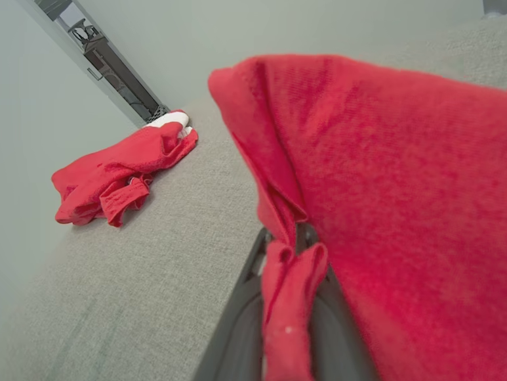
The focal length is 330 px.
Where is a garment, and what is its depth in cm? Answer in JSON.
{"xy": [101, 183], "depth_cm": 36.0}
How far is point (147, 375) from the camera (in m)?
0.205
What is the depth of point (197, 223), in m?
0.274
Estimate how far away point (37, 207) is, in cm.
76.0
